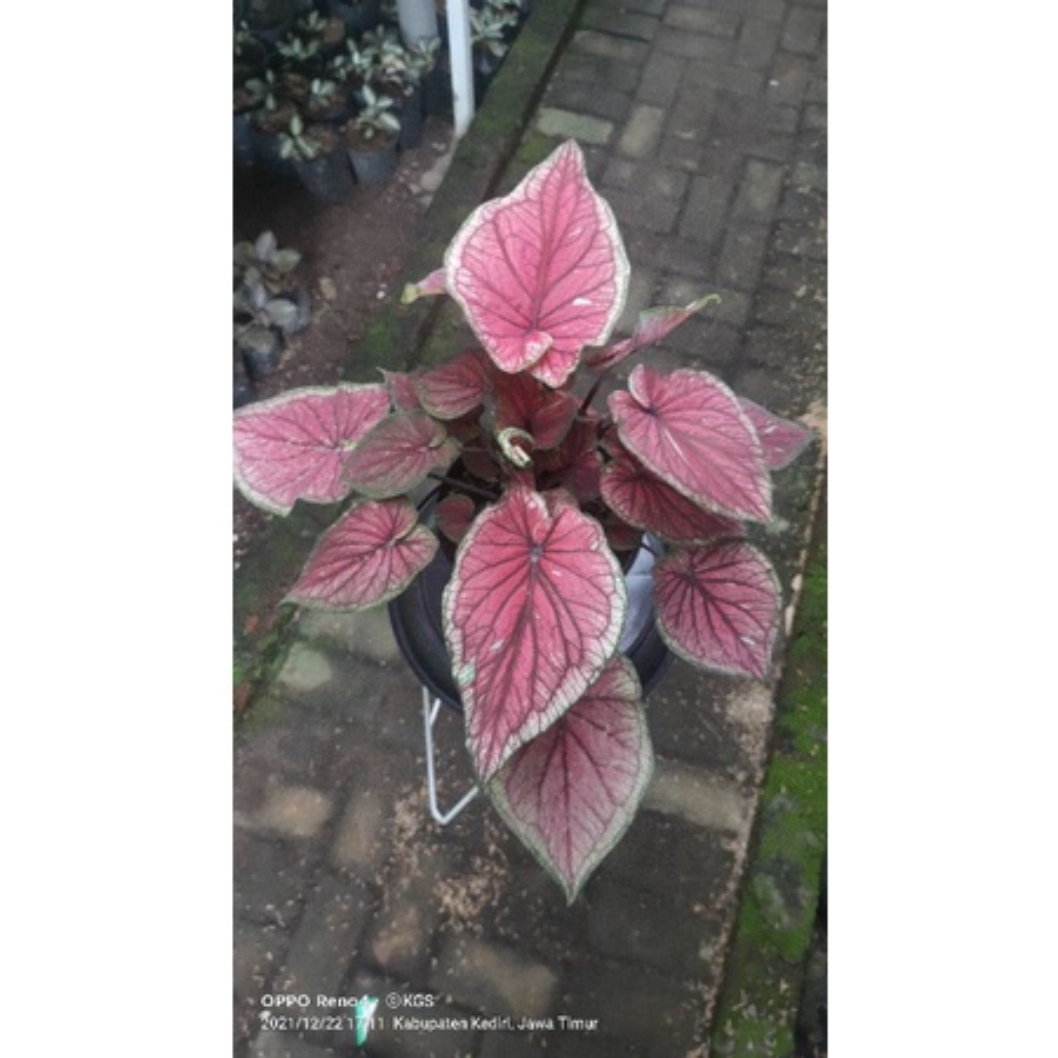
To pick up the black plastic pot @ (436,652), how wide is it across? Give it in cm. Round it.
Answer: 18
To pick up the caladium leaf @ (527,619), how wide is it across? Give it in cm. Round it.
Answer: 10
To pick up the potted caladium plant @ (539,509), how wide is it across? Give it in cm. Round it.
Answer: 44
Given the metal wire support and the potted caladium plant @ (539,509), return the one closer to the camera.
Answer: potted caladium plant
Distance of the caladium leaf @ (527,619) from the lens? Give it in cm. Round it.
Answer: 101
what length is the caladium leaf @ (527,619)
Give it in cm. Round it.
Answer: 17
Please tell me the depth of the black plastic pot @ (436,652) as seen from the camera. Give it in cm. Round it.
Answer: 119
